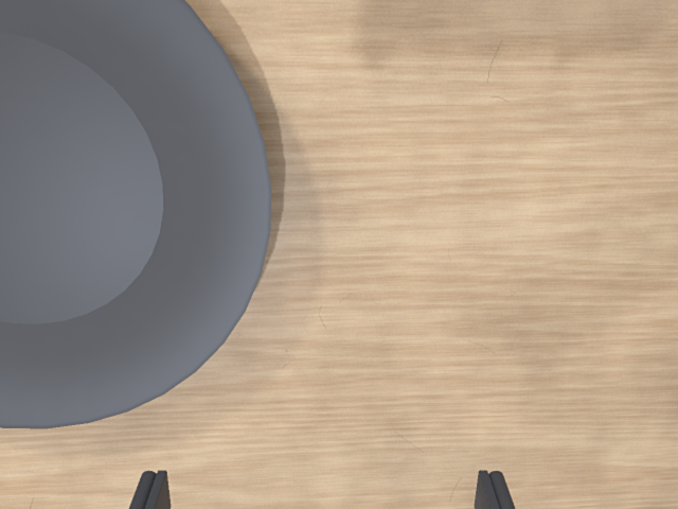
Does the TCP fall short of the plate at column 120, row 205 after 38 centimeters along its heading? Return a boolean.
Answer: false
How far to go forward till I'm level with the surface at column 248, row 45?
Answer: The surface at column 248, row 45 lies ahead of the gripper tips, along the gripper axis, by 19.2 centimeters.
does the gripper need to shift left to line up with the plate
Return a boolean.
Answer: true
Relative to the gripper's current aim, how far over and up or down is the surface at column 248, row 45?
Answer: To center the surface at column 248, row 45 on the tool axis, the gripper moves 3.4 centimeters to the left and 7.2 centimeters up.
In the picture from the camera on the wrist, what's the up/down difference between the surface at column 420, row 13 and the gripper's direction line?
Answer: The up/down move of the end effector in its own frame that lines it up with the surface at column 420, row 13 is 8.5 centimeters up.
By how much, and which way, is the surface at column 420, row 13 off to the side of the gripper?
Answer: Measured sideways from the fingers, the position of the surface at column 420, row 13 is 4.3 centimeters to the right.
With 30 centimeters more along my pointing direction, would I still be short of the surface at column 420, row 13? Return a boolean.
Answer: false
